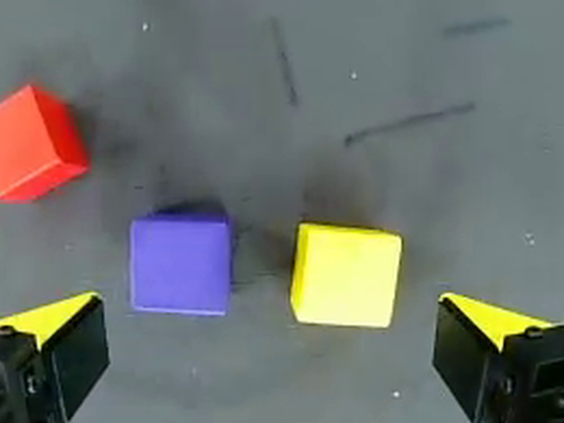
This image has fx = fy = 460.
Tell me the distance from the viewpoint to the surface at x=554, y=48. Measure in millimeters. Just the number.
173
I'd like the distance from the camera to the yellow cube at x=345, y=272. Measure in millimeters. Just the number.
138
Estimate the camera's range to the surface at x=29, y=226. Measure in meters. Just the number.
0.164
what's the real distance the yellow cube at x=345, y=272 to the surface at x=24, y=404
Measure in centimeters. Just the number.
9.7
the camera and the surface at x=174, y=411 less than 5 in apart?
no
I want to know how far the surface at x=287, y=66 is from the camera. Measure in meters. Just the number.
0.167
